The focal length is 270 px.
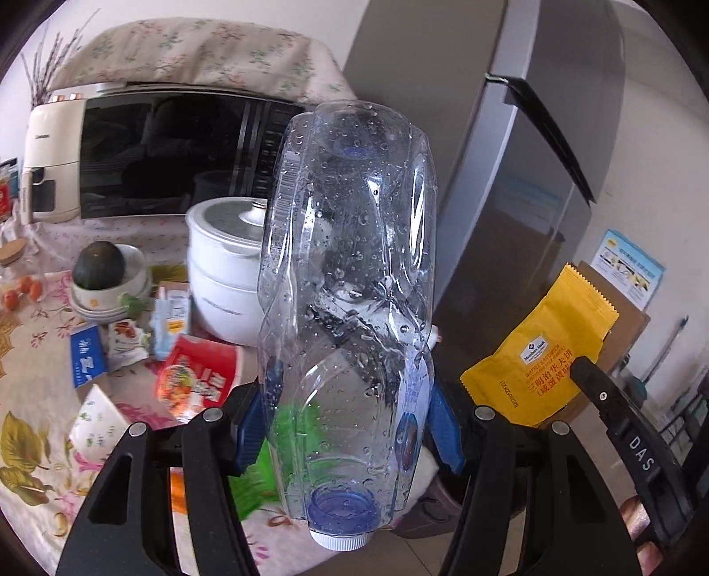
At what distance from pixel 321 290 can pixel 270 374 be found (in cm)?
3.4

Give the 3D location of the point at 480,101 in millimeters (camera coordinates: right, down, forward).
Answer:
(210, -306, 319)

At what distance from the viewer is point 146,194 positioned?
39.6 cm

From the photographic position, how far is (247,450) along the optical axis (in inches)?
2.66

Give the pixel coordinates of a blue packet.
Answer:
[87,355]

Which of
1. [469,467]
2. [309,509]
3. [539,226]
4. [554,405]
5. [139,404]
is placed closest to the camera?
[469,467]

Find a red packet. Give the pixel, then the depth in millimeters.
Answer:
(195, 377), 254 millimeters

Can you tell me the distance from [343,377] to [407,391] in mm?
23

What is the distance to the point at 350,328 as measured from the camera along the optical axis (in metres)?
0.09

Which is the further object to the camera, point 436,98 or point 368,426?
point 436,98

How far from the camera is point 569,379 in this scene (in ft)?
0.46

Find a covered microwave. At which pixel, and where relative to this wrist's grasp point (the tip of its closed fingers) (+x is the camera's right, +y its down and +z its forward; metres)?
[169,151], offset (-0.333, -0.297, 0.242)

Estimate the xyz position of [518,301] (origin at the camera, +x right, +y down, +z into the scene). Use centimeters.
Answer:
(49.6, 2.3, 68.9)

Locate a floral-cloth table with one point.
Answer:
[31, 443]

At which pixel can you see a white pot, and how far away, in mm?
[226, 275], 331 mm

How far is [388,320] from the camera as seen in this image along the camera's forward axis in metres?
0.09

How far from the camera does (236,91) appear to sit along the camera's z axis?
14.39 inches

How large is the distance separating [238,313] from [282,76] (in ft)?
1.37

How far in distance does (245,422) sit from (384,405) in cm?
4.5

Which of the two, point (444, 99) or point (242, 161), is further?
point (242, 161)

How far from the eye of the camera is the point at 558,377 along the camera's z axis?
0.481 feet

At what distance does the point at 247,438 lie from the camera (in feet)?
0.23

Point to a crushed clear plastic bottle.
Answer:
(350, 284)
